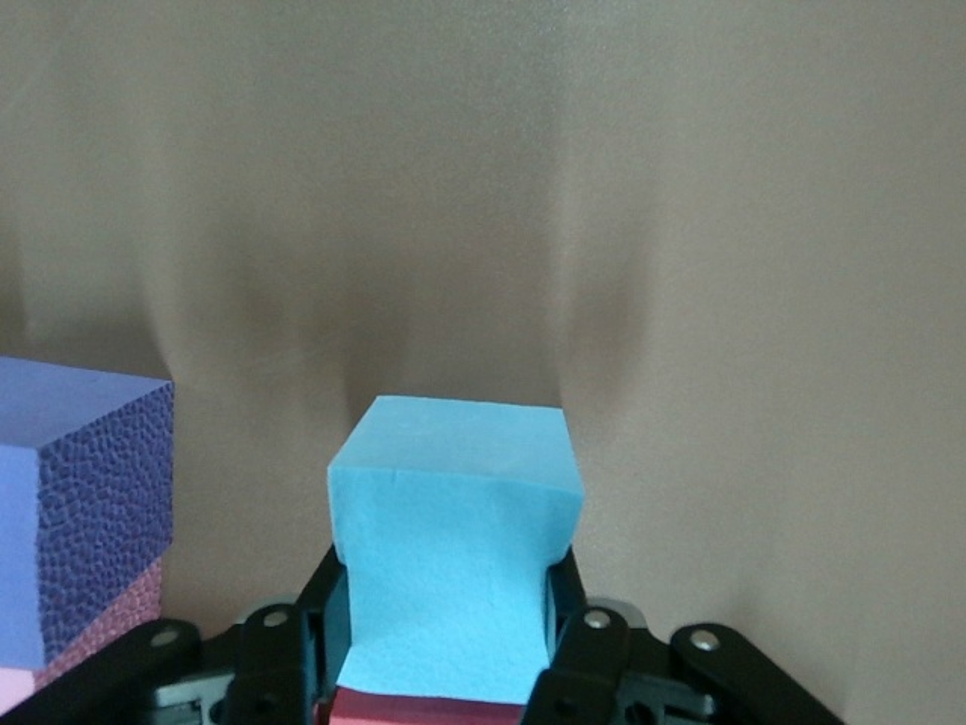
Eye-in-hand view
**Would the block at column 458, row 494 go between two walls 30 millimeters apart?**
No.

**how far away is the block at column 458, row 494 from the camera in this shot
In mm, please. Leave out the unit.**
136

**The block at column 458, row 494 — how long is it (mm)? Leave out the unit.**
81

